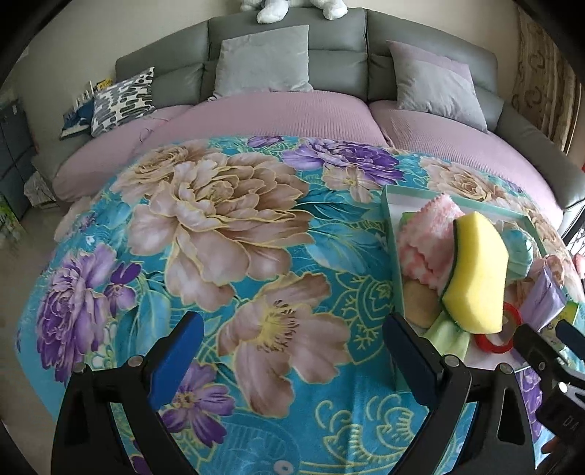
Along the camera's viewing axis, the tray at (391, 227) is 214 mm out.
The 3D distance between the spot at (403, 127) and the spot at (478, 300) comes to 565 mm.
The direct distance between the spot at (478, 299) and the pink fluffy cloth at (424, 234) works out to 87 mm.
Comparing the spot at (413, 275) with the floral blanket at (219, 227), the object at greater depth is the floral blanket at (219, 227).
The camera is separated from the pink fluffy cloth at (424, 234) by 188 mm.
